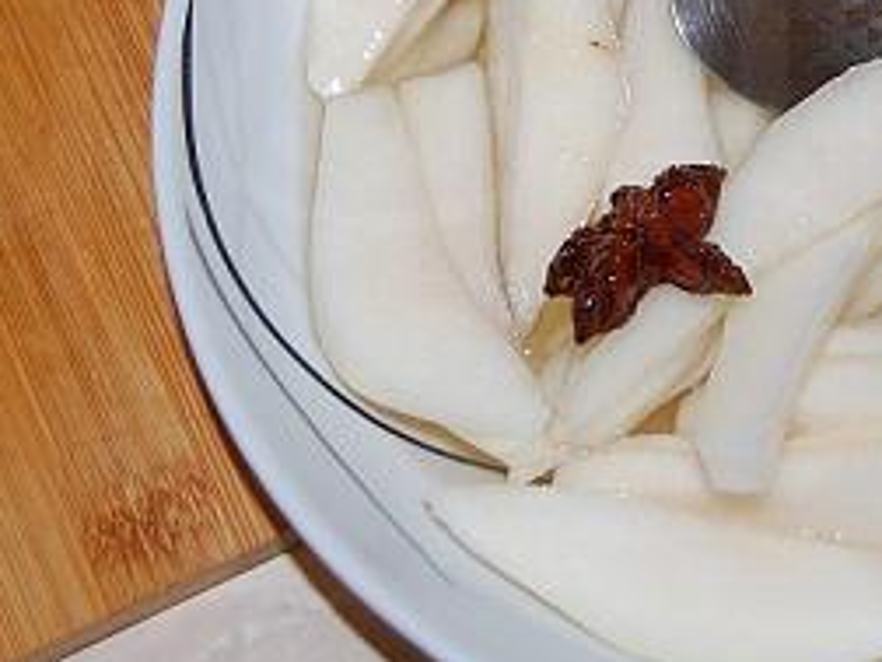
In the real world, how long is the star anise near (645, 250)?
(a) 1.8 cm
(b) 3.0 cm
(b) 3.0 cm

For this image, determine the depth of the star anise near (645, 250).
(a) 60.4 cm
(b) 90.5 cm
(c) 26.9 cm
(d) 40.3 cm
(d) 40.3 cm

